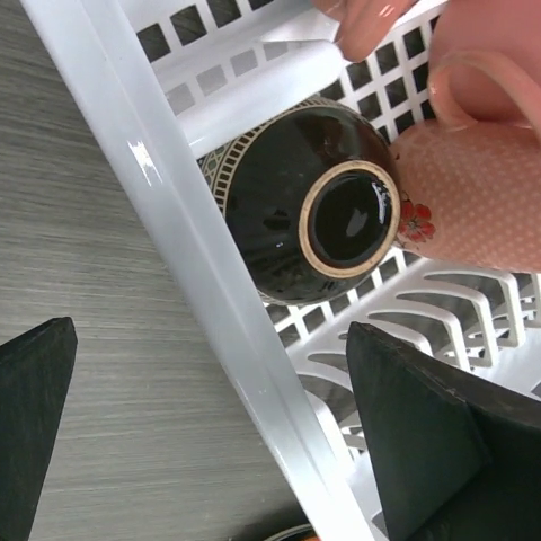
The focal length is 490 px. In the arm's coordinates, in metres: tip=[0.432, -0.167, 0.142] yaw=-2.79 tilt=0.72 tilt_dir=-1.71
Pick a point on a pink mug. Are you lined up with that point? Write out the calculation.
Pink mug: at (517, 194)
Where the gripper would land, going straight down: (207, 332)
Gap right in the image ≈ 0.158 m
Gap up in the image ≈ 0.035 m
Image right, in the arm's axes = (cos(yaw), sin(yaw)) = (cos(-2.79), sin(-2.79)) = (-0.939, -0.344)
Image up, in the arm's axes = (-sin(yaw), cos(yaw)) = (0.344, -0.939)
Move = gap right * image right + gap up * image up = 0.158 * (-0.939, -0.344) + 0.035 * (0.344, -0.939) = (-0.136, -0.087) m
Goal = tip + move = (0.432, -0.167) + (-0.136, -0.087) = (0.296, -0.254) m
Length of the move = sqrt((-0.136)^2 + (-0.087)^2) = 0.161 m
Lined up (within 0.02 m)? 0.161 >= 0.02, so no
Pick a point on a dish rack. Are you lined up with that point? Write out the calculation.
Dish rack: at (183, 70)
Where the gripper would land, going straight down: (207, 332)
Gap right in the image ≈ 0.025 m (as if seen from straight overhead; perspective puts the point's pixel left of the landing spot)
Gap up in the image ≈ 0.089 m
Image right, in the arm's axes = (cos(yaw), sin(yaw)) = (cos(-2.79), sin(-2.79)) = (-0.939, -0.344)
Image up, in the arm's axes = (-sin(yaw), cos(yaw)) = (0.344, -0.939)
Move = gap right * image right + gap up * image up = 0.025 * (-0.939, -0.344) + 0.089 * (0.344, -0.939) = (0.007, -0.092) m
Goal = tip + move = (0.432, -0.167) + (0.007, -0.092) = (0.439, -0.259) m
Length of the move = sqrt(0.007^2 + (-0.092)^2) = 0.092 m
Lined up (within 0.02 m)? 0.092 >= 0.02, so no
